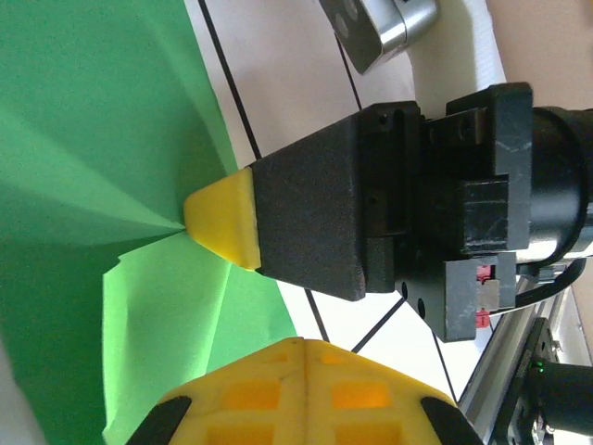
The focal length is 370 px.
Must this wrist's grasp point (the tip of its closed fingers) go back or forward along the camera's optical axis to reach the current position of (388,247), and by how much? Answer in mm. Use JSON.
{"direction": "forward", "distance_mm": 28}

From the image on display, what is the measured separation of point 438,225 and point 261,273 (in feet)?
0.185

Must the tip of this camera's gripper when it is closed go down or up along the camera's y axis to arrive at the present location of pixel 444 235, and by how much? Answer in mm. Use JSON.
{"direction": "up", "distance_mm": 31}

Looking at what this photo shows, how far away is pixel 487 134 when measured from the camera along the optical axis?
9.1cm

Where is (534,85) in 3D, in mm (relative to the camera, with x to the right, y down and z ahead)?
(352, -204, 533)

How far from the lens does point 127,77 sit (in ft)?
0.443

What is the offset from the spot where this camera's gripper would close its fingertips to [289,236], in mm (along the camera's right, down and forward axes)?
(-3, -30, 23)

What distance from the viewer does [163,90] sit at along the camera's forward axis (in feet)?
0.475

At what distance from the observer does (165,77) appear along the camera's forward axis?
5.74 inches

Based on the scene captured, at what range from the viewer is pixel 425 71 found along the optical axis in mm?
126

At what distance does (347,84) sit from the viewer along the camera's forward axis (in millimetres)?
235

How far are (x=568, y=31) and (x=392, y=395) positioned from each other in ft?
2.057

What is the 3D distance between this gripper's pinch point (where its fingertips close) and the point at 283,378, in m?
0.023

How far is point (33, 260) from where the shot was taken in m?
0.107

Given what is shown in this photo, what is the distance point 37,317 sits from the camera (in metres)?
0.106

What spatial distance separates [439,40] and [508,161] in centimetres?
5.3

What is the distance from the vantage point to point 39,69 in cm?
11.6

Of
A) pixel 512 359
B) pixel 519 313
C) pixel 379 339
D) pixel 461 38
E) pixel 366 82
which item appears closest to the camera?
pixel 461 38

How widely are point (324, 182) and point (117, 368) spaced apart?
0.090 m

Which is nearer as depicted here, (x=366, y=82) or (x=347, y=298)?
(x=347, y=298)

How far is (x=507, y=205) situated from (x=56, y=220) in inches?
5.07

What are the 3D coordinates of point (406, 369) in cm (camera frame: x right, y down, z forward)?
(7.1, 9.2, 23.2)

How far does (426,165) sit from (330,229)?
40 millimetres

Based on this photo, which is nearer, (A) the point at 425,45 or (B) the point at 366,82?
(A) the point at 425,45

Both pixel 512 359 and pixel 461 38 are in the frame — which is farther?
pixel 512 359

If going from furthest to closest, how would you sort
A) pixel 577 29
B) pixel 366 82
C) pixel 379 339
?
pixel 577 29 → pixel 366 82 → pixel 379 339

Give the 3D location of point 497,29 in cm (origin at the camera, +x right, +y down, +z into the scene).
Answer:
(30.0, -28.9, 53.7)
